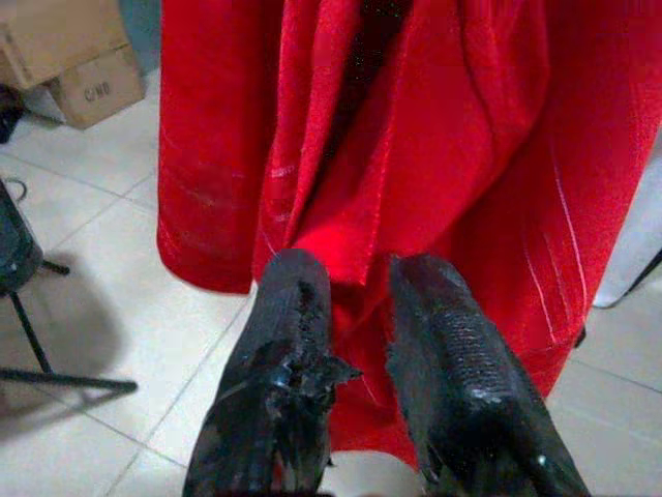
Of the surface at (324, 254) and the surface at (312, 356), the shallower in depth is the surface at (312, 356).
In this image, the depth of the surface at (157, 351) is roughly 35.6 inches.
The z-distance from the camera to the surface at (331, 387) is 2.6 inches.
